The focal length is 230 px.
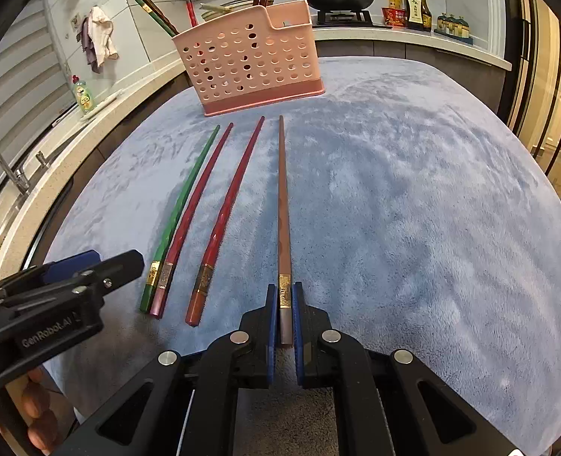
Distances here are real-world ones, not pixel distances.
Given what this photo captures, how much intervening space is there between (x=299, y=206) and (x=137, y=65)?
3.274 ft

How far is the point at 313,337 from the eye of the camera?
7.5 cm

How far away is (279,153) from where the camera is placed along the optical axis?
0.667ft

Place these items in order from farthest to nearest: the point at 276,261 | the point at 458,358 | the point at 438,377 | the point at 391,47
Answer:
the point at 391,47, the point at 276,261, the point at 458,358, the point at 438,377

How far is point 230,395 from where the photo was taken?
1.92 inches

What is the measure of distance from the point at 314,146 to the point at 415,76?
31.0cm

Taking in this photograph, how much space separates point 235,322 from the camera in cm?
12.0

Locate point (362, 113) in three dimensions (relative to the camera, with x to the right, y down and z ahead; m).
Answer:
(0.090, -0.127, 0.225)

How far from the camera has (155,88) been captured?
535 millimetres

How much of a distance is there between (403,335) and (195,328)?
115 mm

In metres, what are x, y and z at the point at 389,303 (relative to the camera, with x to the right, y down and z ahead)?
(0.056, 0.039, 0.106)

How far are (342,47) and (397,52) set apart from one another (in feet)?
0.657

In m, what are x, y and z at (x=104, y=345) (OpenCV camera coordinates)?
(-0.137, 0.089, 0.124)

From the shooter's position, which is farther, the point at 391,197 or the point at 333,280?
the point at 391,197

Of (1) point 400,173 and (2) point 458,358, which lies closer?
(2) point 458,358

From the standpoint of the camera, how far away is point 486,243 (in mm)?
107

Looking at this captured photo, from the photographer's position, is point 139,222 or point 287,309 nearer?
point 287,309

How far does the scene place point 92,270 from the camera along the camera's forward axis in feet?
0.311

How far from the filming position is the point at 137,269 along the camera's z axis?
0.423 feet

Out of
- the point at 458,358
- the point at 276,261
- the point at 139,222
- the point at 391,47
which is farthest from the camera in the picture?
the point at 391,47

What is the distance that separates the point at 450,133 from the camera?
18.1 cm

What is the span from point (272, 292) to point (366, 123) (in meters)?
0.195

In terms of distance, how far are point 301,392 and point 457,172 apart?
195mm
